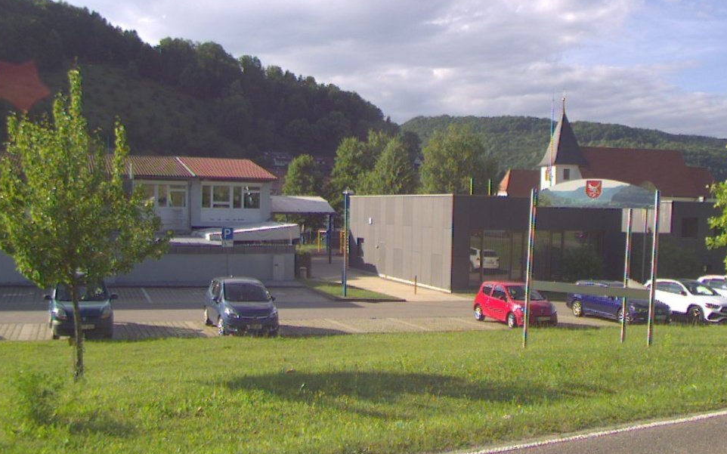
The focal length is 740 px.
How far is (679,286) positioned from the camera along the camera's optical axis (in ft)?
96.9

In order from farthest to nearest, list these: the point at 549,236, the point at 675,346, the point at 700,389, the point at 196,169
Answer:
the point at 196,169 > the point at 549,236 > the point at 675,346 > the point at 700,389

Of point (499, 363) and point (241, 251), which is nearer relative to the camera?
point (499, 363)

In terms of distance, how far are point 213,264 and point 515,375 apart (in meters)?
29.2

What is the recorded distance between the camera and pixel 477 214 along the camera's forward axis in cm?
3982

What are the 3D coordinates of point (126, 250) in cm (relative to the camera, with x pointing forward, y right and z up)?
(1145, -369, -35)

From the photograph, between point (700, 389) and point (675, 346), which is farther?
point (675, 346)

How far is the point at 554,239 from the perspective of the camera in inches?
1669

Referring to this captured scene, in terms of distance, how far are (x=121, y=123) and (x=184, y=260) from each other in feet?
86.3

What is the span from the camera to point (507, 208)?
133 ft

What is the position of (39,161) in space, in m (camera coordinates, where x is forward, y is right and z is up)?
(11.59, -5.11, 0.99)

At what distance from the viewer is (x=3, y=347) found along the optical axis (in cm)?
1728

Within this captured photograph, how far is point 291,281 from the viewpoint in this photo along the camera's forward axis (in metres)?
37.4

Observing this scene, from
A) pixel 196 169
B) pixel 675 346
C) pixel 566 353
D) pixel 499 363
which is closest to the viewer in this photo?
pixel 499 363

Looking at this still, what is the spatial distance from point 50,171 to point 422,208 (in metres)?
31.5

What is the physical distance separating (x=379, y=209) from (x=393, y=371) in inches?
1445

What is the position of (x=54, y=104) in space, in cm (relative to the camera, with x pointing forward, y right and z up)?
(1084, -455, 173)

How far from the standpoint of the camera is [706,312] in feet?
93.5

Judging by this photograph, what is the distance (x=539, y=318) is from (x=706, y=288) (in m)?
8.52

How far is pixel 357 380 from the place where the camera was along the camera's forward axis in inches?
386

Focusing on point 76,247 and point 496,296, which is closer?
point 76,247

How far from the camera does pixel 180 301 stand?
29.3 meters

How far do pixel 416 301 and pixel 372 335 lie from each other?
12183 mm
